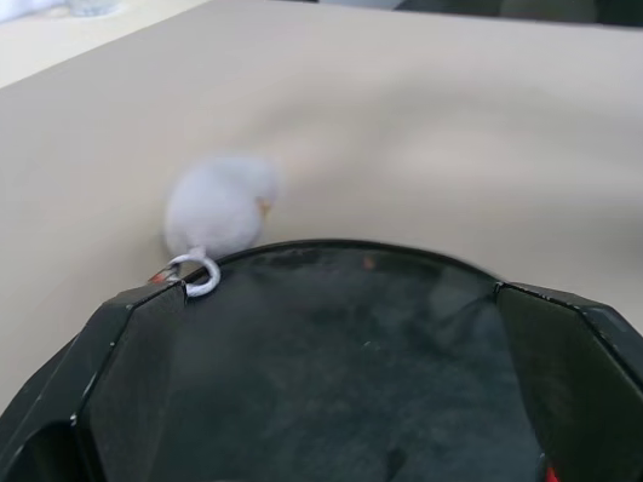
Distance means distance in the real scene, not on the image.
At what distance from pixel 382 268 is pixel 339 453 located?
92 millimetres

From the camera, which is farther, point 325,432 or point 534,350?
point 325,432

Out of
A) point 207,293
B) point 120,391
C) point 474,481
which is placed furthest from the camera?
point 207,293

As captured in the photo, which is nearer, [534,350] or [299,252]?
[534,350]

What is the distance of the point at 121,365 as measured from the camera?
6.6 centimetres

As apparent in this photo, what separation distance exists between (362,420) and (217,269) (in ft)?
0.32

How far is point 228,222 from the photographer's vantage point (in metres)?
0.25

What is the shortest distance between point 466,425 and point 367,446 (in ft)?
0.12

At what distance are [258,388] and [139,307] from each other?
125 millimetres

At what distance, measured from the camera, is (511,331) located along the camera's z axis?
0.321ft

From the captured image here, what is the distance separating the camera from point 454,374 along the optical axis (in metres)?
0.19

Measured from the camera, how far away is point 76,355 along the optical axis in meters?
0.06

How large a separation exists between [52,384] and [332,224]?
8.58 inches

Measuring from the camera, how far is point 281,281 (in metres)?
0.23

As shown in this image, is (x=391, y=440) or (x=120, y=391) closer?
(x=120, y=391)

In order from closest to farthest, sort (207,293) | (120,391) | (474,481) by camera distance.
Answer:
(120,391)
(474,481)
(207,293)

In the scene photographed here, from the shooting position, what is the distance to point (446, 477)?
162 mm

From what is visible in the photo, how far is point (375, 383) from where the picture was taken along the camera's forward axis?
0.635 feet

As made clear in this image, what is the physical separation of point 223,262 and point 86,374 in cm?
17.1

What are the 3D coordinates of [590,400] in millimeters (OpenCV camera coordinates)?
(40, 24, 72)

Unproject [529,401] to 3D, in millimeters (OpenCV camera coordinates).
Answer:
(39, 30, 89)

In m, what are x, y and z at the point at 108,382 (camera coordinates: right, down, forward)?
(-0.029, 0.019, 0.063)

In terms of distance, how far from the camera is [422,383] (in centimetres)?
19.3
